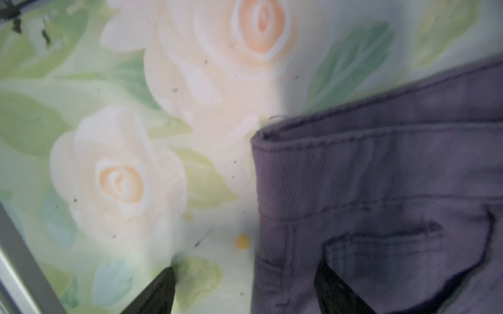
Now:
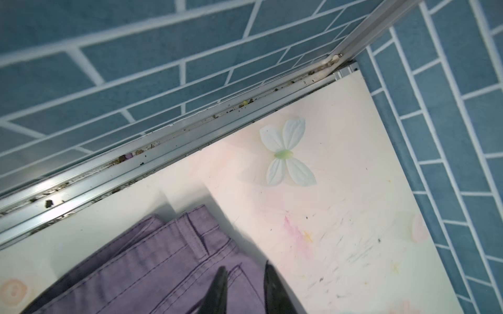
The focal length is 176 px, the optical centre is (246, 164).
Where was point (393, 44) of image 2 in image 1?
out of view
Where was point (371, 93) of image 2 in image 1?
out of view
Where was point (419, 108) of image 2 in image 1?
out of view
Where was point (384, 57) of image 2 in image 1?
out of view
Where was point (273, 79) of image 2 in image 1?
out of view
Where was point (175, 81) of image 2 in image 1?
out of view
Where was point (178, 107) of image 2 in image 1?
out of view
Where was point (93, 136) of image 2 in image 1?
out of view
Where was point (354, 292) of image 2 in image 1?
out of view
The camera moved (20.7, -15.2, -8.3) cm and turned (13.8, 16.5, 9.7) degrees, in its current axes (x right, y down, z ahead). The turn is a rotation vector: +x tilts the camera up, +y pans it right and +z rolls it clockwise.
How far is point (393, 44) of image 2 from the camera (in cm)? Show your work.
In image 1: out of view, so can't triangulate
Depth ≈ 29.3 cm
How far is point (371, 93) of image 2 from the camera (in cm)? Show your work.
In image 1: out of view, so can't triangulate
Depth ≈ 35.2 cm
